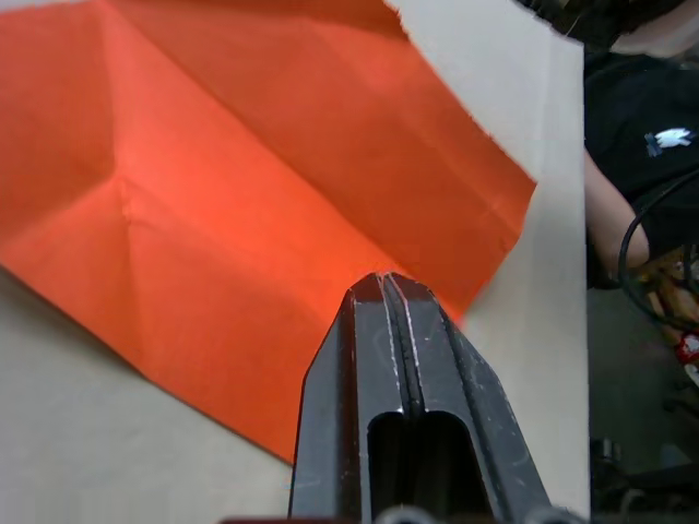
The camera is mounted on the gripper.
Input: What depth would a depth sensor at the camera report for the point at <256, 216>? Roughly is fine.
Output: 12 cm
Input: Give the depth of the point at <203, 423> relative to the camera. Roughly is fine.
Output: 10 cm
Input: Tell me which of the point at <252, 326> and the point at <402, 329> is more distant from the lens.
Output: the point at <252, 326>
Input: If you measured straight from the point at <203, 423> to the point at <157, 276> with a ruler, what would you get? Roughly is fine.
Output: 4 cm
